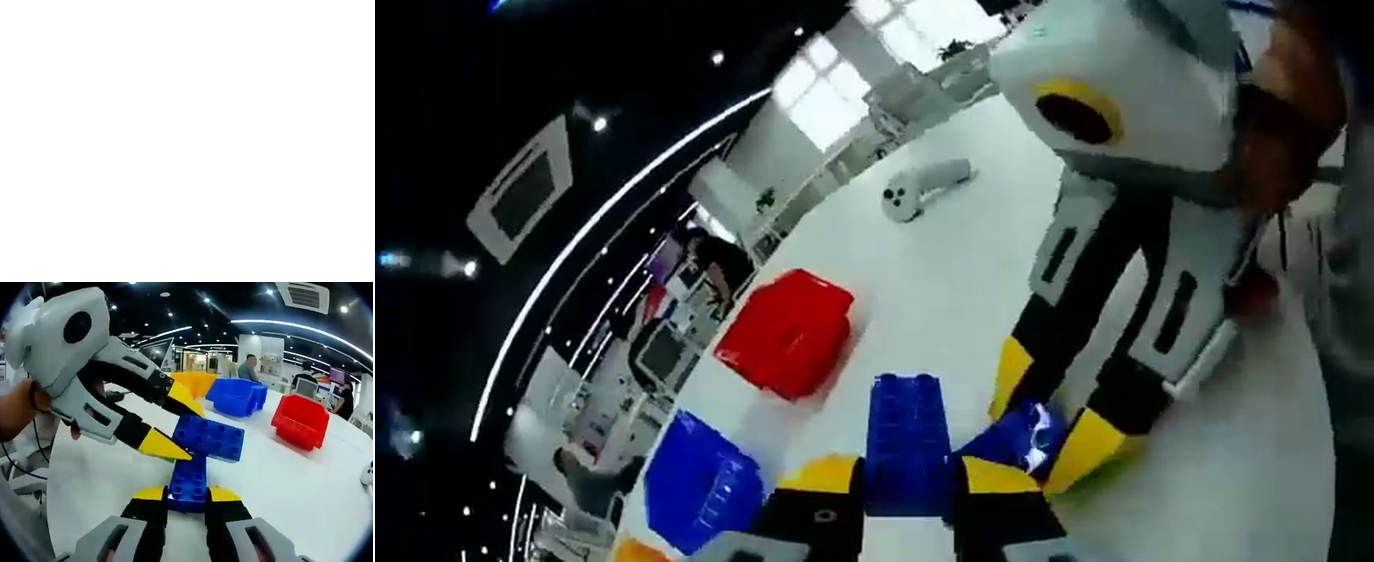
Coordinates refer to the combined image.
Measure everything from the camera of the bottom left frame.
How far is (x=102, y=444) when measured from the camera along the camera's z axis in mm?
180

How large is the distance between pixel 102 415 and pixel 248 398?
274 mm

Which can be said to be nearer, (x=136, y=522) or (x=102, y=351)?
(x=136, y=522)

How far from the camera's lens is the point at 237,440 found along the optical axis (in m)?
0.110

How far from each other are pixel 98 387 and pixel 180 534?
155 mm

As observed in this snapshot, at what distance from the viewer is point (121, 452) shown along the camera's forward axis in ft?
0.546

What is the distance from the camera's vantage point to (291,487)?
0.361ft

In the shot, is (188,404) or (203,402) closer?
(188,404)

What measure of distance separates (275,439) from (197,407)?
185 mm

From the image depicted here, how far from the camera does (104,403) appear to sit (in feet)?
0.292

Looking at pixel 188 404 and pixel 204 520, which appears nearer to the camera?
pixel 204 520

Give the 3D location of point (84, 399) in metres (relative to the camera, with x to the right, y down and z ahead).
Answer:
(-0.077, -0.017, 0.080)

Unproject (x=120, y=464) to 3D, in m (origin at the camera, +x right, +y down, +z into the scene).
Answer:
(-0.082, 0.052, 0.146)

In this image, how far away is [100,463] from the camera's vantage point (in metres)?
0.141

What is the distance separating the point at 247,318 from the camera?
2750 mm

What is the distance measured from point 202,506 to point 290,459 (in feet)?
0.533

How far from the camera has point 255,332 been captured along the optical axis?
11.998ft
